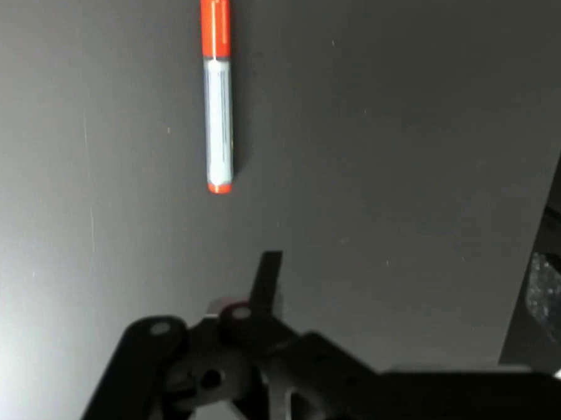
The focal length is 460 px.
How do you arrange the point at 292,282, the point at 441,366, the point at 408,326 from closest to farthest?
the point at 292,282 < the point at 408,326 < the point at 441,366

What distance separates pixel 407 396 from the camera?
77 millimetres

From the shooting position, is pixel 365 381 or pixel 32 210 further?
pixel 32 210

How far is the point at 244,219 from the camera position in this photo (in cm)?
36.7

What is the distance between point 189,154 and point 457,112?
8.44 inches

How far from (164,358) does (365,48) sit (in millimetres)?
287

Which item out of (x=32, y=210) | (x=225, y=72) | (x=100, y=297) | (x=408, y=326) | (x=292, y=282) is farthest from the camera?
(x=408, y=326)

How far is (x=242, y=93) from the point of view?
326mm

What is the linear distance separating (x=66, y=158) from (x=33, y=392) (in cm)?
20.9

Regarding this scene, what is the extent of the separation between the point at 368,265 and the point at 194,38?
23.5cm

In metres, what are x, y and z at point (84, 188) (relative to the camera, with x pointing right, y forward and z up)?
(-0.136, 0.335, 0.015)

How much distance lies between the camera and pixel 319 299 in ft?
1.358

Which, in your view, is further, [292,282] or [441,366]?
[441,366]

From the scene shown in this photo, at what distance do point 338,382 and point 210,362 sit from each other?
4.2 cm

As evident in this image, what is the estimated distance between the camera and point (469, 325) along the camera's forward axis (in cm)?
46.8

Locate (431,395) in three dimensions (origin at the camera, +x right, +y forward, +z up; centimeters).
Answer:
(2.8, 8.2, -3.5)

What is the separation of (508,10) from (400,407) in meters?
0.358

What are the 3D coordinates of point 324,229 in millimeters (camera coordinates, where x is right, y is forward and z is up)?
(38, 385, -16)

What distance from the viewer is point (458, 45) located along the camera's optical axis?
1.117ft

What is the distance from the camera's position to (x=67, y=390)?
1.321 ft

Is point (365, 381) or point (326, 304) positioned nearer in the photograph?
point (365, 381)

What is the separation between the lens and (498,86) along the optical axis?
1.184 ft

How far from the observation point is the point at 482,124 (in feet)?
1.222
